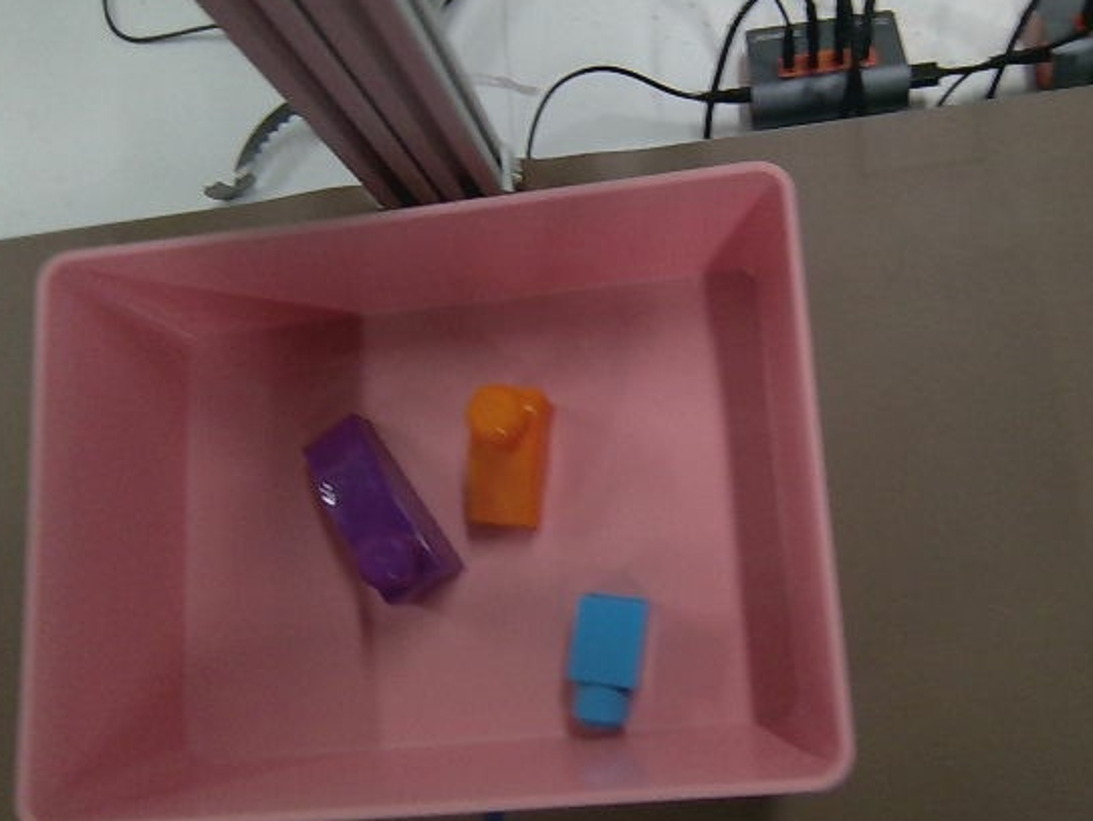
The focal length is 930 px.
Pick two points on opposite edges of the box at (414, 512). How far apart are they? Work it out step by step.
Real size ~ 31.3 cm
Edge pixels: (28, 550), (821, 473)
Size in pixels = sqrt((821 - 28)**2 + (550 - 473)**2) = 797 px
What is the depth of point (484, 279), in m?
0.446
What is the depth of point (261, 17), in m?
0.321
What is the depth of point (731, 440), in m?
0.448
